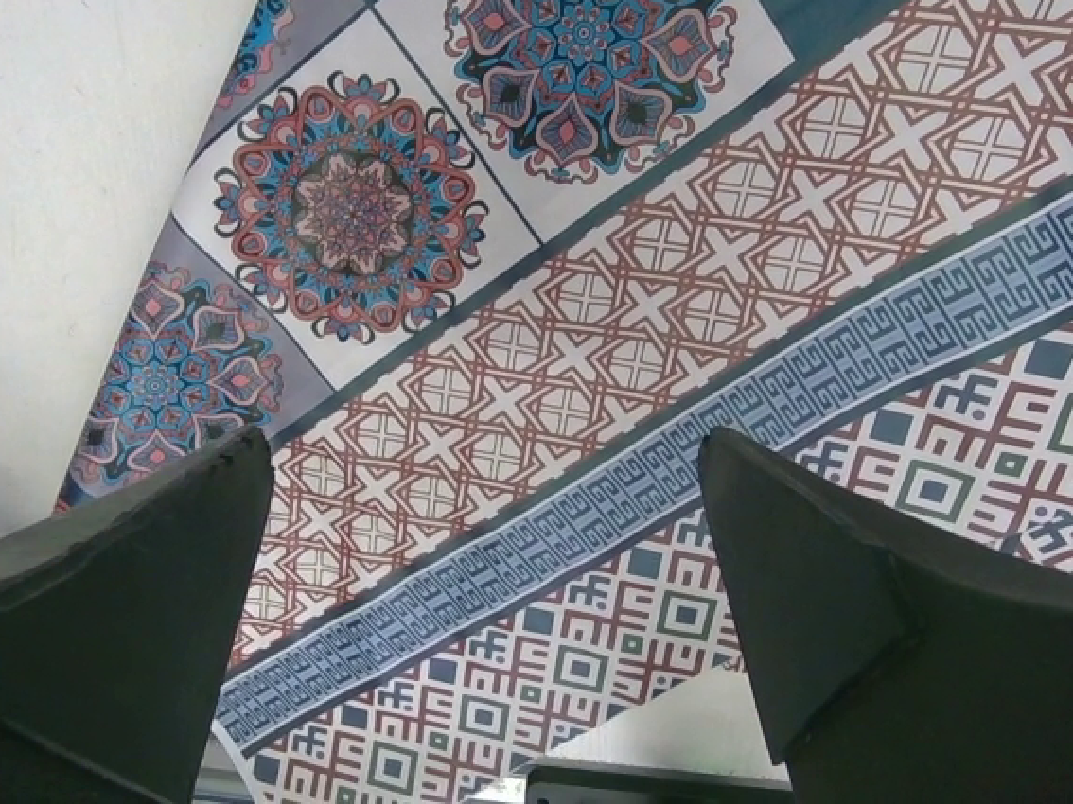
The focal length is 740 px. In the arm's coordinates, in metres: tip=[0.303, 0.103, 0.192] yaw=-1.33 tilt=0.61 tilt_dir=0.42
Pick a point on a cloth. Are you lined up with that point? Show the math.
Cloth: at (568, 184)
Where the gripper would land if it went straight down: (537, 290)
Gap right in the image ~ 0.012 m
Gap up in the image ~ 0.043 m
Image right, in the arm's axes = (cos(yaw), sin(yaw)) = (cos(-1.33), sin(-1.33)) = (0.238, -0.971)
Image up, in the arm's axes = (-sin(yaw), cos(yaw)) = (0.971, 0.238)
Move = gap right * image right + gap up * image up = 0.012 * (0.238, -0.971) + 0.043 * (0.971, 0.238) = (0.045, -0.001) m
Target = tip + move = (0.303, 0.103) + (0.045, -0.001) = (0.348, 0.102) m
Length of the move = sqrt(0.045**2 + (-0.001)**2) = 0.045 m
Lined up (within 0.02 m)? 0.045 >= 0.02, so no
